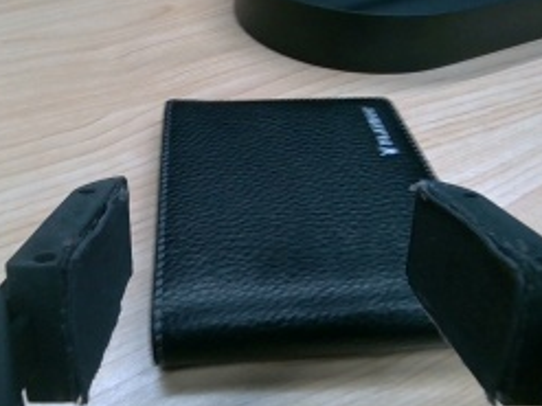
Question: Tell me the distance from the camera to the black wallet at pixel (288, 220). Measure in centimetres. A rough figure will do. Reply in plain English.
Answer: The depth of the black wallet at pixel (288, 220) is 15 cm.

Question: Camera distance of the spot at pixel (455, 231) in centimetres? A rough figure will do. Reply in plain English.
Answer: From the lens, the spot at pixel (455, 231) is about 8 cm away.

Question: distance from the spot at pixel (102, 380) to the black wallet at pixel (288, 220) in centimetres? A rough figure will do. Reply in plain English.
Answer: The distance separating the spot at pixel (102, 380) and the black wallet at pixel (288, 220) is roughly 7 cm.

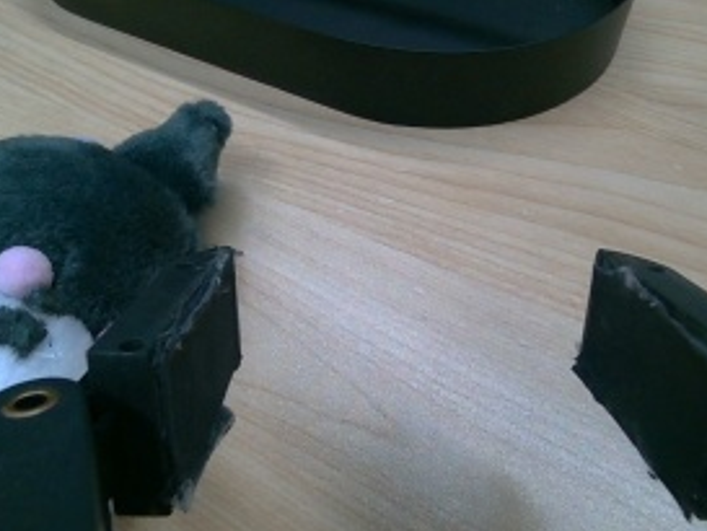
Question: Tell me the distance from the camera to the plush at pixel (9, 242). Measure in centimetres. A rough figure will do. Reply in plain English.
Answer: The depth of the plush at pixel (9, 242) is 11 cm.

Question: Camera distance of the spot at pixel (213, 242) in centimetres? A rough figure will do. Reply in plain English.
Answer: From the lens, the spot at pixel (213, 242) is about 17 cm away.

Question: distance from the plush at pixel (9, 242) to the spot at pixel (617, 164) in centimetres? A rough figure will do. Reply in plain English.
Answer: The distance separating the plush at pixel (9, 242) and the spot at pixel (617, 164) is roughly 17 cm.

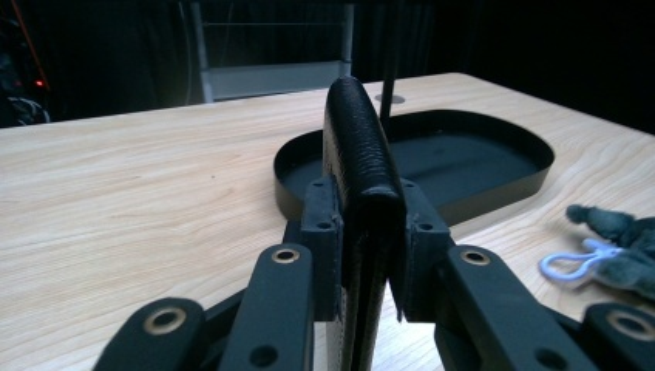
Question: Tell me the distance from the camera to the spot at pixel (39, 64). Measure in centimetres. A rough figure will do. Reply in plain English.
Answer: The depth of the spot at pixel (39, 64) is 148 cm.

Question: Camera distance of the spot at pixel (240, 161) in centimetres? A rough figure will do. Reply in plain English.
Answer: From the lens, the spot at pixel (240, 161) is about 35 cm away.

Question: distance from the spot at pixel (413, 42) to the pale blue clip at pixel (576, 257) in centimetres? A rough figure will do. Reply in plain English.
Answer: The distance separating the spot at pixel (413, 42) and the pale blue clip at pixel (576, 257) is roughly 232 cm.

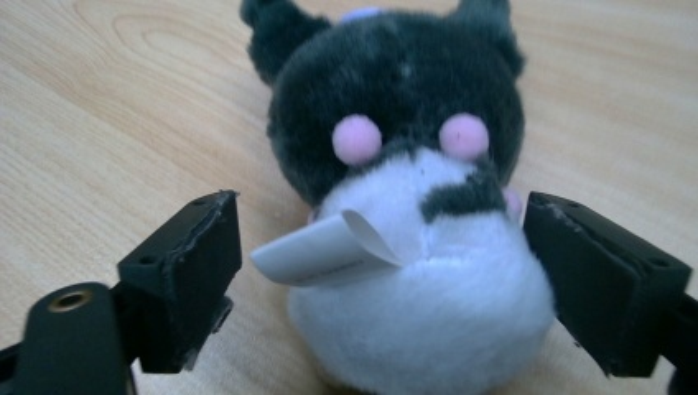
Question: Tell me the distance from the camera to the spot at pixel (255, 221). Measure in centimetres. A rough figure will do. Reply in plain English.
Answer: The depth of the spot at pixel (255, 221) is 12 cm.

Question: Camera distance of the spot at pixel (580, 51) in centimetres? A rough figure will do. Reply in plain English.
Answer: From the lens, the spot at pixel (580, 51) is about 14 cm away.

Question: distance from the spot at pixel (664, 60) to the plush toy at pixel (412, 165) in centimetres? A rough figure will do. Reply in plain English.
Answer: The distance separating the spot at pixel (664, 60) and the plush toy at pixel (412, 165) is roughly 14 cm.

